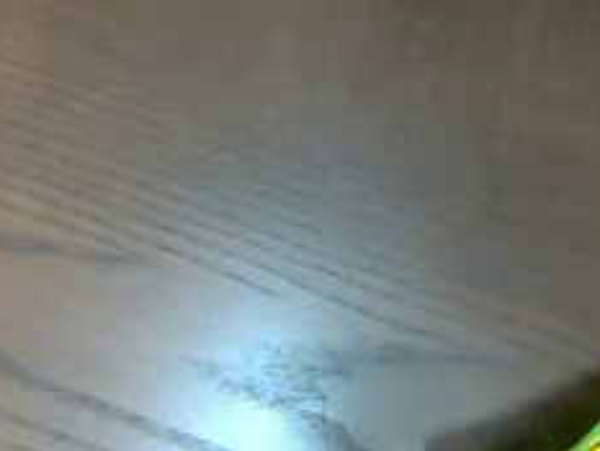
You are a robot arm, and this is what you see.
* **pixel (238, 37) distance to camera:** 329 mm.
* **camera depth of pixel (320, 377):** 343 mm.
* **spatial distance pixel (225, 380) to pixel (99, 163):** 102 mm.
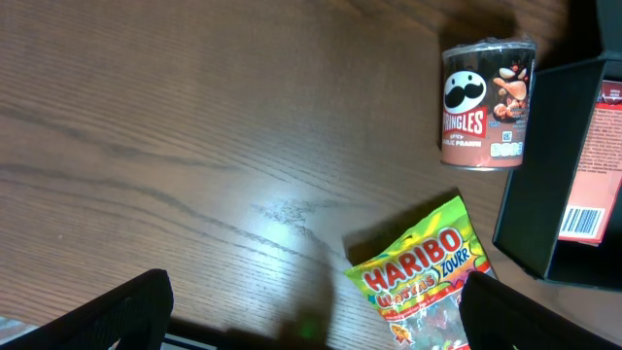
* **pixel (207, 27) distance to camera:** 315 mm.
* **camera depth of pixel (356, 257):** 352 mm.
* **spatial distance pixel (405, 189) to pixel (534, 166):** 117 mm.
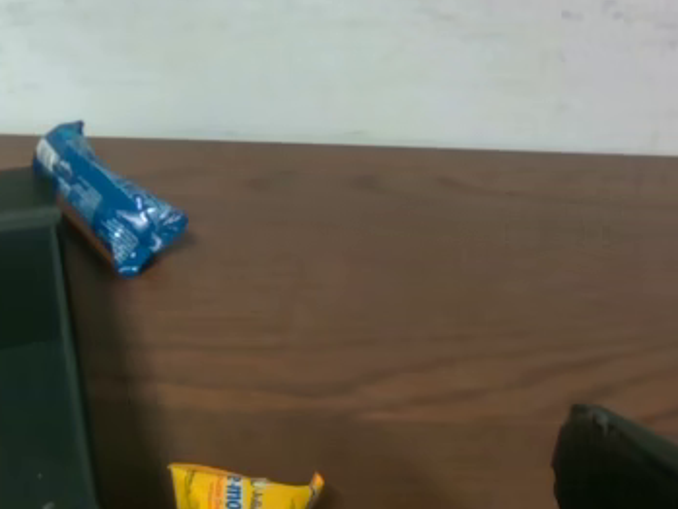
* **pixel (455, 113) distance to camera:** 614 mm.
* **camera depth of pixel (6, 290):** 310 mm.
* **spatial distance pixel (47, 375) to pixel (653, 28):** 569 mm.
